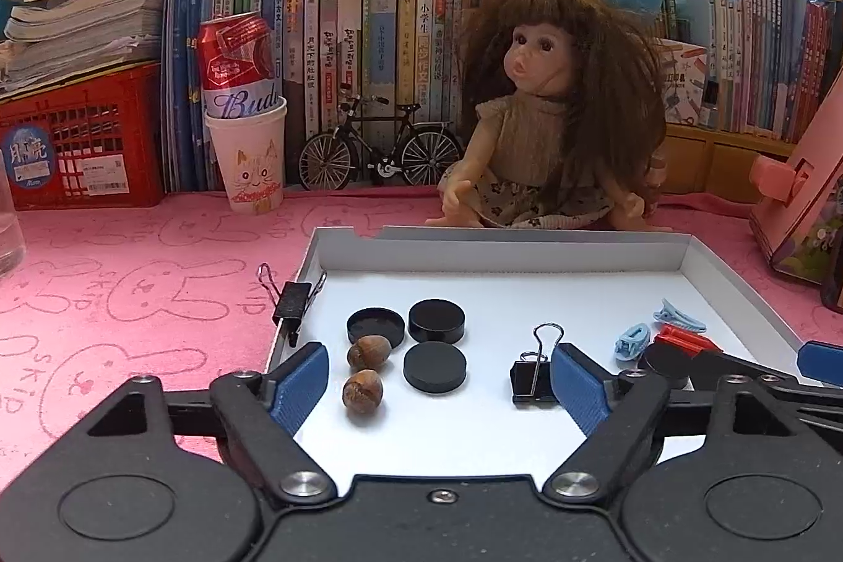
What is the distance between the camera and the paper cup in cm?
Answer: 36 centimeters from the camera.
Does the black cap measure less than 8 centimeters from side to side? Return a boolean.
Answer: True
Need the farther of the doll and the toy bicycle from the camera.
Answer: The toy bicycle sits farther back.
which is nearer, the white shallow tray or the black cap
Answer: The black cap, I think.
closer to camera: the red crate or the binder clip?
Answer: The binder clip is nearer the lens.
